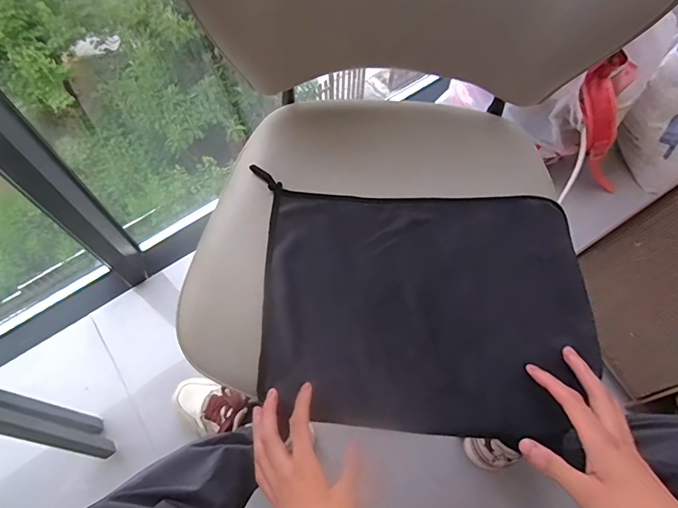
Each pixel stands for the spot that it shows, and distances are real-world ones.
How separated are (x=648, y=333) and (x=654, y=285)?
88mm

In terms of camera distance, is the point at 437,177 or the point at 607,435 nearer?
the point at 607,435

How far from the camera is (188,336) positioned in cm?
49.3

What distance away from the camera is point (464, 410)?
1.525 feet

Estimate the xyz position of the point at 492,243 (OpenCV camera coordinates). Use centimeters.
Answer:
(17.8, -1.3, 53.0)

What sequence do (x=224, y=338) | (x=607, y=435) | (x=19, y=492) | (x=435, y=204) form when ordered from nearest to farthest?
1. (x=607, y=435)
2. (x=224, y=338)
3. (x=435, y=204)
4. (x=19, y=492)

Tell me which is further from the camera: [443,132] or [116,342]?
[116,342]

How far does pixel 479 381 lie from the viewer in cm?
47.3

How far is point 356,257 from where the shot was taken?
53.2 cm

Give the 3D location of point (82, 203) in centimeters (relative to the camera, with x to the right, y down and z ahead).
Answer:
(-45.9, -9.1, 74.1)

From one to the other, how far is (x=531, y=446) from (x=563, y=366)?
0.292 ft

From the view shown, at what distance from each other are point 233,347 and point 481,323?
27.6 cm

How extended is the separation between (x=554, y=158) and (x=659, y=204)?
0.931 ft

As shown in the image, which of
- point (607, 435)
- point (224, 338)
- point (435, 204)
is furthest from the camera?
point (435, 204)

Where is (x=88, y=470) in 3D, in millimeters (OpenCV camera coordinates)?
(-511, 442, 846)

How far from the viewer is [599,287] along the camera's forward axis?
85.1 cm

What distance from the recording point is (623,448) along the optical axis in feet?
1.310

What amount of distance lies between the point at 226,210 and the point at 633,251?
70.8 centimetres

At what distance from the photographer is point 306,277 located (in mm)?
507

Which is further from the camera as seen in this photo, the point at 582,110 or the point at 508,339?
the point at 582,110

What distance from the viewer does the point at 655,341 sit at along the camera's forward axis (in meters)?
0.813

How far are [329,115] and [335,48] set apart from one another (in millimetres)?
92

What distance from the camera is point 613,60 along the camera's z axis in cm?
93.3
